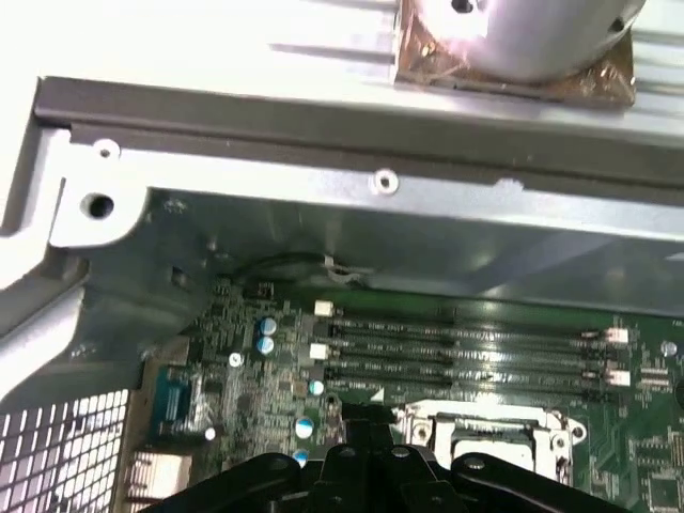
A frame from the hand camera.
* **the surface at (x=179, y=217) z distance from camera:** 0.121 meters
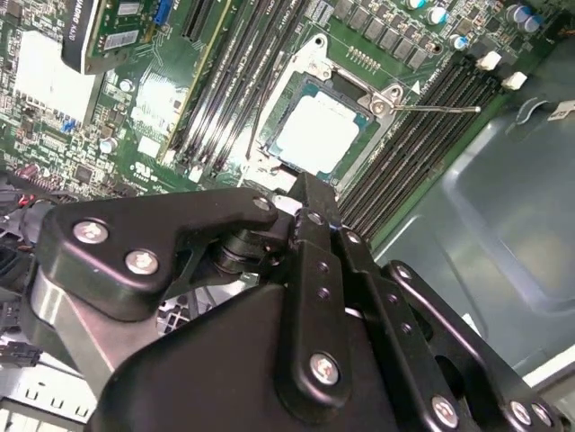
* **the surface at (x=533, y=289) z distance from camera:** 0.154 meters
